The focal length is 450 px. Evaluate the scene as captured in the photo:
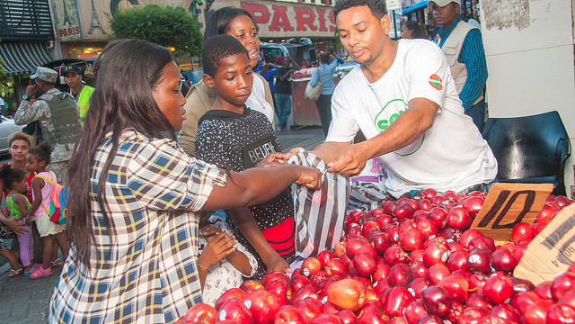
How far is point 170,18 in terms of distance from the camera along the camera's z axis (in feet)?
85.5

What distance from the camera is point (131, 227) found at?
1.71m

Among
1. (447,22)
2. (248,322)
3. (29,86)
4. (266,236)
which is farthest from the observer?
(29,86)

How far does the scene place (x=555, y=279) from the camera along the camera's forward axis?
57.9 inches

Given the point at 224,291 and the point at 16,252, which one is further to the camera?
the point at 16,252

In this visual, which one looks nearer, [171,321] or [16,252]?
[171,321]

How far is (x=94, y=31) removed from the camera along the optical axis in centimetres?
2744

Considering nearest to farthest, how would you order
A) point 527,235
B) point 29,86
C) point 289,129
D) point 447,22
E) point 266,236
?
point 527,235 < point 266,236 < point 447,22 < point 29,86 < point 289,129

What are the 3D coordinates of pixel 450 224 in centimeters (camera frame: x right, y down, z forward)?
(83, 32, 228)

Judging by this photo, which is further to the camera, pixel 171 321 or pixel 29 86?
pixel 29 86

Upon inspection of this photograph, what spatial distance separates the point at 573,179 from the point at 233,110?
11.8ft

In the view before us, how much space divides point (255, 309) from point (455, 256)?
89cm

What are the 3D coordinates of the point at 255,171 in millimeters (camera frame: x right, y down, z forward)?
(-137, 41, 1921)

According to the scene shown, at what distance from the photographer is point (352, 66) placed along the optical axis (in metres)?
14.6

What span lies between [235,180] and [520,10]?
3995mm

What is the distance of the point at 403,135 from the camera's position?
251 cm

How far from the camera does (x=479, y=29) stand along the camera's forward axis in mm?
4930

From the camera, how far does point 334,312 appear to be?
5.74 ft

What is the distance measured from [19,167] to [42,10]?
24228 millimetres

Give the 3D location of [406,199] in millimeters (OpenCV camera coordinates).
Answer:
(748, 234, 2809)

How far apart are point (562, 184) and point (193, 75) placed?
18493 millimetres

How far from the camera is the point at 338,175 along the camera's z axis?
255 cm

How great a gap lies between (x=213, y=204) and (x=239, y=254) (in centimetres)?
64
